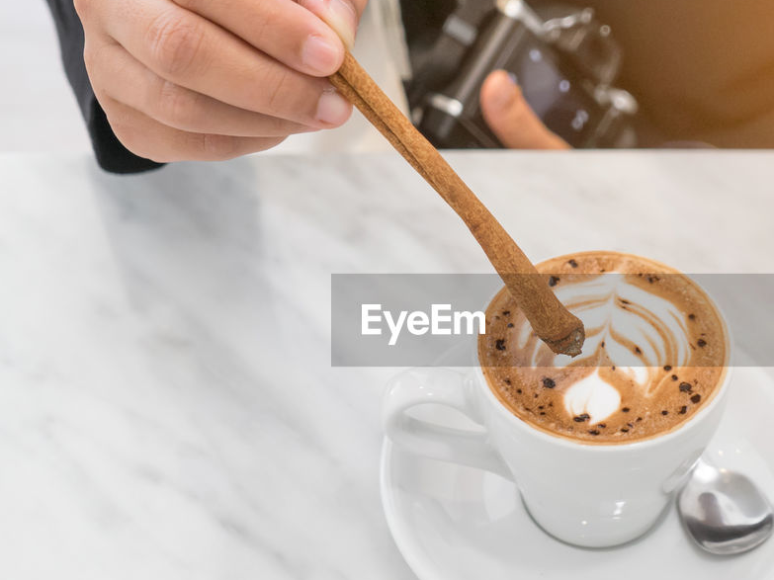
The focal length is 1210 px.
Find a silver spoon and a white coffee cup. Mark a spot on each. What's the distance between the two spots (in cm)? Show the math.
Silver spoon: pixel (725, 510), depth ≈ 39.1 cm
White coffee cup: pixel (549, 459), depth ≈ 35.8 cm
Difference in the image plane ≈ 6.1 cm
Depth difference = 39.1 - 35.8 = 3.3 cm
Total distance = √(difference in the image plane² + depth difference²) = √(6.1² + 3.3²) = 6.9 cm
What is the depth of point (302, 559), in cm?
40.0
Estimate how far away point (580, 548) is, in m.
0.40
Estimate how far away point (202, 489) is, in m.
0.42
